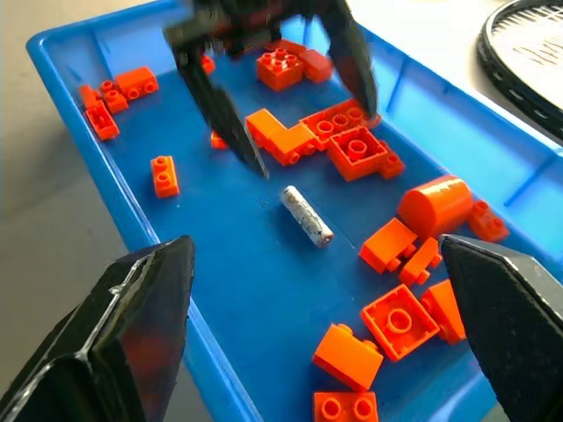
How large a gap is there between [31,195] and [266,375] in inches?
8.33

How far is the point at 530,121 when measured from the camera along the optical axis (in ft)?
0.969

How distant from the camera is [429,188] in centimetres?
21.2

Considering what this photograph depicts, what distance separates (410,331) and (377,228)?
70mm

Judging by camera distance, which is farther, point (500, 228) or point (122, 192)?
point (500, 228)

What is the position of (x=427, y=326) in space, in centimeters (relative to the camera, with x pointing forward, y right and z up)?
(18.3, 8.0, -6.1)

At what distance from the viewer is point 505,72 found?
0.316 metres

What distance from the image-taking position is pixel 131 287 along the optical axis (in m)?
0.066

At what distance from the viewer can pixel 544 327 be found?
6.0cm

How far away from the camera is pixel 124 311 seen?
6.1 centimetres

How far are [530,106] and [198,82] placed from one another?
284 mm

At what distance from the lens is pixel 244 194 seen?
0.246 m

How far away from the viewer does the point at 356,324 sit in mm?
193

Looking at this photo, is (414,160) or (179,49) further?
(414,160)

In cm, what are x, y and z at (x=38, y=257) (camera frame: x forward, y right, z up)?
(22.3, -15.5, -3.0)

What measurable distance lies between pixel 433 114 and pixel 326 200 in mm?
102

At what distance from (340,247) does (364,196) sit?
0.045 meters

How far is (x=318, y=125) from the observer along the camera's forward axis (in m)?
0.269

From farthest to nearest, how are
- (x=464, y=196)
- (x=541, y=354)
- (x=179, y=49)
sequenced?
(x=464, y=196)
(x=179, y=49)
(x=541, y=354)

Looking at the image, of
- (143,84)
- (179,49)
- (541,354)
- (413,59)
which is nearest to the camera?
(541,354)

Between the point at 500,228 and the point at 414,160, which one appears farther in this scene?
the point at 414,160

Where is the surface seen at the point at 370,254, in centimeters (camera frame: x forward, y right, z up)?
(20.8, 5.6, -2.6)

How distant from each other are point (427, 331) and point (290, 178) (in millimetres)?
133
